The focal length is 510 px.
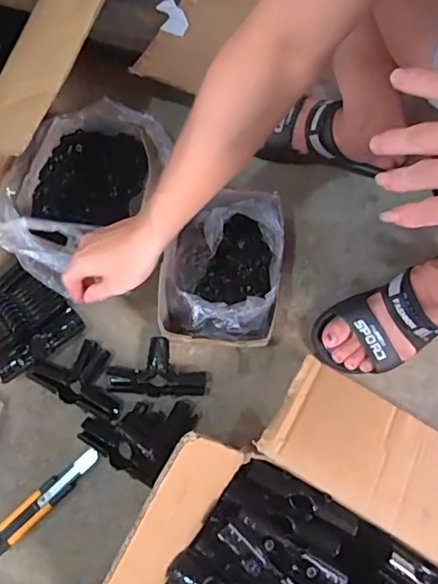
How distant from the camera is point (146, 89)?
80.5 centimetres

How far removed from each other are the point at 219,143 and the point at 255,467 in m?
0.350

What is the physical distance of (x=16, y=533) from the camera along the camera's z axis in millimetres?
679

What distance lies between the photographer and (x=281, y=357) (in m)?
0.735

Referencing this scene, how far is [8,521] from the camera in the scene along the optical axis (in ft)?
2.236

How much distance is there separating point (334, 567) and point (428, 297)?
0.342 m

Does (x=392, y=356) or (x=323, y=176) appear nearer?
(x=392, y=356)

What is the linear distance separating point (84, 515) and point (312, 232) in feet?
1.650

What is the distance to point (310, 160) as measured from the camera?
768mm

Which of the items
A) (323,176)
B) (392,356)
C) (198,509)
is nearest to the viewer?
(198,509)

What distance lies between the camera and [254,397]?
0.730 meters

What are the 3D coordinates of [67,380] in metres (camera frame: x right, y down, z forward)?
(-0.208, 0.121, 0.711)

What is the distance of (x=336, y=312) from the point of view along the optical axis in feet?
2.352

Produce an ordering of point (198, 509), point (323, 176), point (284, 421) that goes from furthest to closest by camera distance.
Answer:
point (323, 176) → point (284, 421) → point (198, 509)

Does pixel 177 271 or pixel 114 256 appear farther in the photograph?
pixel 177 271

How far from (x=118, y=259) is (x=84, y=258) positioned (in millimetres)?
42

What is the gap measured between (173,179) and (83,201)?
0.885ft

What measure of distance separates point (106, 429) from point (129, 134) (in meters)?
0.415

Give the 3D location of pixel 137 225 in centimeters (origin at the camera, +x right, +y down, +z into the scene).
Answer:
(-8.8, -7.1, 55.0)

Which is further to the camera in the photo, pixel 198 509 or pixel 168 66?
pixel 168 66

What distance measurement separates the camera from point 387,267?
741mm

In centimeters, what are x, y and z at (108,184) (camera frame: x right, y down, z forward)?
(-16.0, -15.7, 74.1)

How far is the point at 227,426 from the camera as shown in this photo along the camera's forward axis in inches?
28.43
